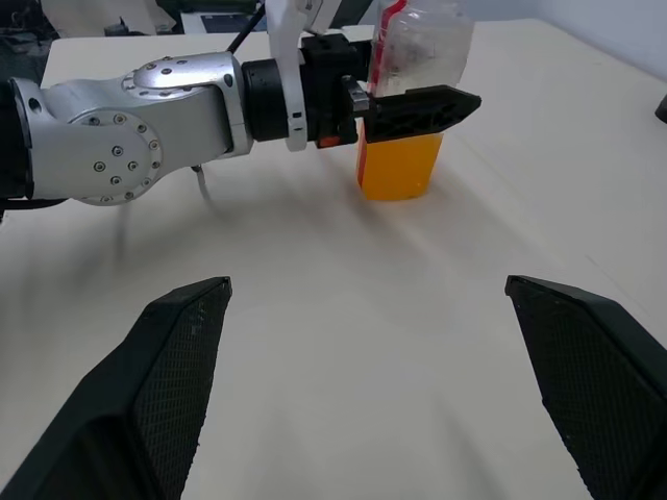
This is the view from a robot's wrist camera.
(1) Which is farther out, the surface at [28, 144] or the surface at [74, 278]?
A. the surface at [74, 278]
B. the surface at [28, 144]
Solution: A.
(2) Is the surface at [325, 59] farther from the camera than the surface at [592, 306]?
A. Yes
B. No
Solution: A.
(3) Would you say the surface at [203, 386] is behind the surface at [643, 433], depth-wise, from the camera's view?
A. Yes
B. No
Solution: A.
(4) distance camera the surface at [136, 101]
A. 8.8 in
B. 1.1 in
C. 2.2 in
D. 4.4 in
Solution: A.
(5) Distance, the surface at [136, 101] to the surface at [74, 278]?
A. 3.4 in
B. 5.3 in
Solution: B.
